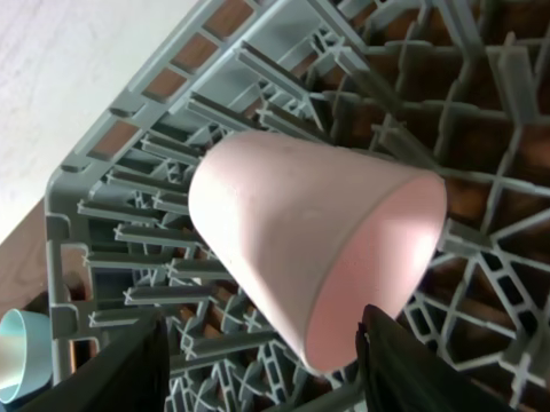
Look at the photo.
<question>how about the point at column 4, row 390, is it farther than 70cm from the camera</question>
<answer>No</answer>
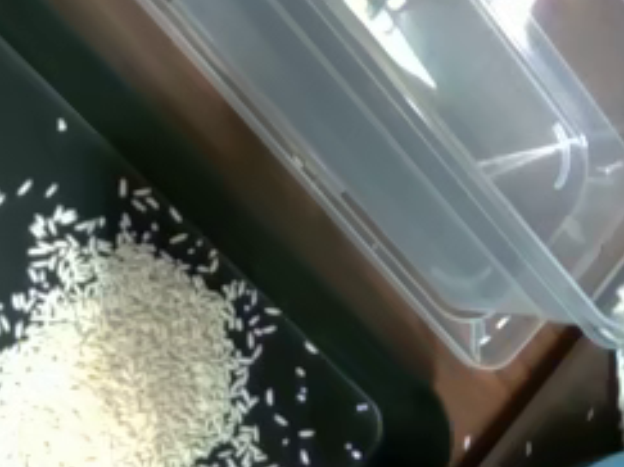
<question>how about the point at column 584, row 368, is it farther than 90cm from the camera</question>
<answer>No</answer>
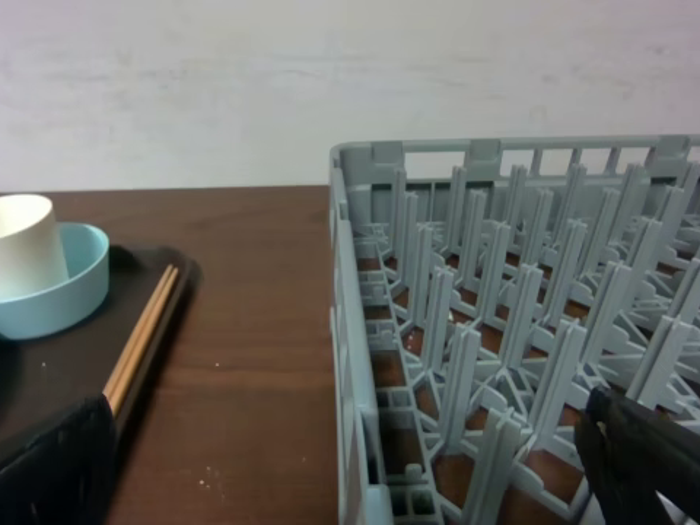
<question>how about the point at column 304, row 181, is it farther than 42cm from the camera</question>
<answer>Yes</answer>
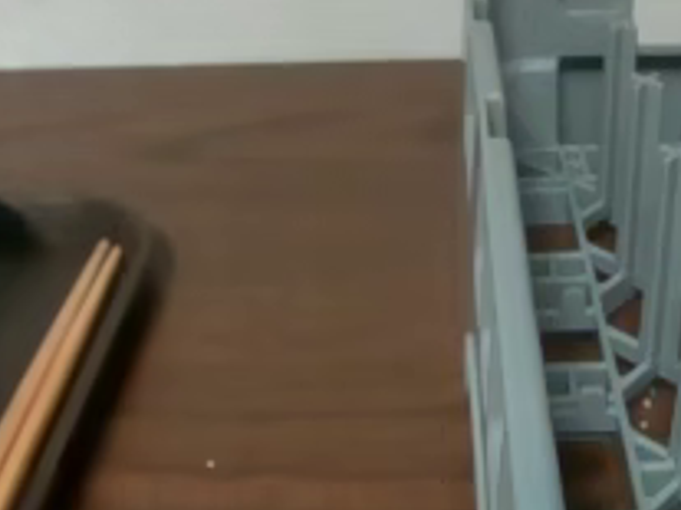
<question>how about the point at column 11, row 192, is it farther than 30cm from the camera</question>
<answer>Yes</answer>
